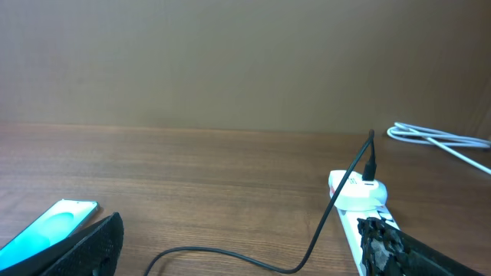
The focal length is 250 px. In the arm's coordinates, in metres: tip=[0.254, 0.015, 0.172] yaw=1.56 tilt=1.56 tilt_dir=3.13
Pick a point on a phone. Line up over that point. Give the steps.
Phone: at (69, 214)
Going straight down, the gripper lands: below the picture
Offset right in the picture ≈ -0.245 m
Offset up in the picture ≈ 0.197 m
Picture right, in the arm's axes = (cos(yaw), sin(yaw)) = (cos(1.56), sin(1.56)) = (0.011, 1.000)
Picture up, in the arm's axes = (-sin(yaw), cos(yaw)) = (-1.000, 0.011)
Move = offset right * picture right + offset up * picture up = -0.245 * (0.011, 1.000) + 0.197 * (-1.000, 0.011) = (-0.200, -0.243) m
Target = tip + move = (0.254, 0.015) + (-0.200, -0.243) = (0.054, -0.228) m
Length of the move = sqrt((-0.200)^2 + (-0.243)^2) = 0.315 m
Already lined up (within 0.02 m)? 0.315 >= 0.02, so no
